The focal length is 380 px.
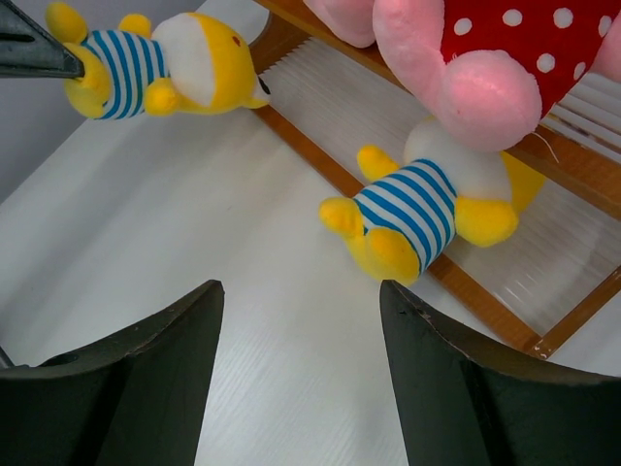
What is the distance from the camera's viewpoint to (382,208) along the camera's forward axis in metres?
0.28

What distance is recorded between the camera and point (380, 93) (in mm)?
451

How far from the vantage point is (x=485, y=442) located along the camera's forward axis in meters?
0.07

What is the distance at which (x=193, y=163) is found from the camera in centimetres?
48.3

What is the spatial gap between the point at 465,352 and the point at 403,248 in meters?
0.18

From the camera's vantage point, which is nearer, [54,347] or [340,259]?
[340,259]

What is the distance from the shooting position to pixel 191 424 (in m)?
0.11

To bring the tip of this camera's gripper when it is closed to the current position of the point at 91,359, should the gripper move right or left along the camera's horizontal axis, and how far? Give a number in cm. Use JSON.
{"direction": "left", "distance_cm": 3.9}

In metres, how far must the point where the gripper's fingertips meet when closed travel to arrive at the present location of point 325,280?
0.21

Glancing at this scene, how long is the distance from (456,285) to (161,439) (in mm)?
268

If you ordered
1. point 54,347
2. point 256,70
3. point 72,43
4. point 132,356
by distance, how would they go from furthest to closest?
1. point 256,70
2. point 54,347
3. point 72,43
4. point 132,356

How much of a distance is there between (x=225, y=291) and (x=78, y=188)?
30.1 centimetres

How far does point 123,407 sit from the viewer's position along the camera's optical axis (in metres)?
0.07

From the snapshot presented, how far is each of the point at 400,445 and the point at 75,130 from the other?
0.69 metres

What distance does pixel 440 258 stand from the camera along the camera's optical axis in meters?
0.32

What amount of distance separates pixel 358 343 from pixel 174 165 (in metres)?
0.33

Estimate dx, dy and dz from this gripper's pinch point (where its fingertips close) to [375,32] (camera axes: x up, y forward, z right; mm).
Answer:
(118, 32, 35)

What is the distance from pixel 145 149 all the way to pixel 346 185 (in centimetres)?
31.0

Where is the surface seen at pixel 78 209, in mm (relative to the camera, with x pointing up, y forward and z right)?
(36, 503, -310)

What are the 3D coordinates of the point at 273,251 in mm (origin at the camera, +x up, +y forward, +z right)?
(-16, 391, -38)

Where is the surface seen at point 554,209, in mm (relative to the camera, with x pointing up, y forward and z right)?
(24, 331, 215)

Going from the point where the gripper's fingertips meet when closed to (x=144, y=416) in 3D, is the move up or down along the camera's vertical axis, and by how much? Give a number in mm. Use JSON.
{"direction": "down", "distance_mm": 17}

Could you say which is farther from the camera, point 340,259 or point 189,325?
point 340,259

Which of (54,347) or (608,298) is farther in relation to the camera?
(54,347)

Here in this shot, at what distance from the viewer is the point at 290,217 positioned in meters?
0.40

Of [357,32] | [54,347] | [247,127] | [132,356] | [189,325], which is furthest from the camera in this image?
[247,127]

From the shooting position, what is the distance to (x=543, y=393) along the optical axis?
1.91 inches
